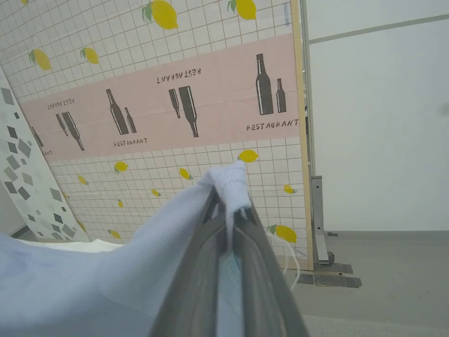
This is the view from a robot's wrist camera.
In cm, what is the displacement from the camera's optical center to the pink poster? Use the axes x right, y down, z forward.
(-2.4, -24.0, 80.3)
